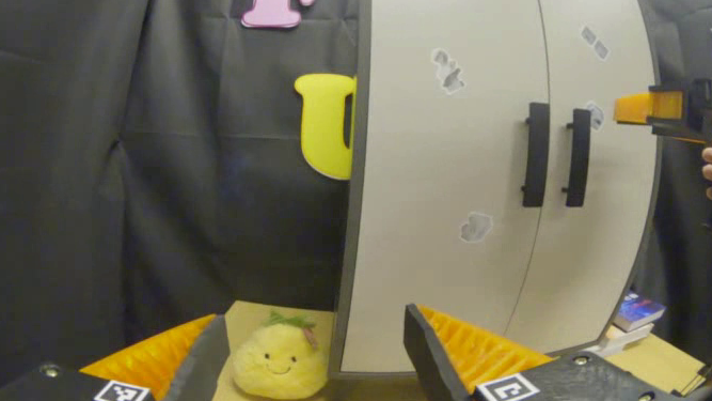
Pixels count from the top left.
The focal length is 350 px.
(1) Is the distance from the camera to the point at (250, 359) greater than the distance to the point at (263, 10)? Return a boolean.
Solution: false
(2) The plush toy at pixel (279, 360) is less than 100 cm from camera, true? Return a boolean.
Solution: true
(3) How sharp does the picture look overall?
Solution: Slightly soft, but clear enough
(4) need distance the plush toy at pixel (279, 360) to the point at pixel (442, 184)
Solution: 37.3 cm
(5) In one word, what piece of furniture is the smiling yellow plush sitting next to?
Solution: Cabinet
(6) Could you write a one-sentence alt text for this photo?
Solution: A robot gripper with orange fingers faces a pale two-door cabinet, with a smiling yellow plush toy sitting beside it in front of black fabric.
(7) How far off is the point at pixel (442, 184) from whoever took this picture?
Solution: 36.6 cm
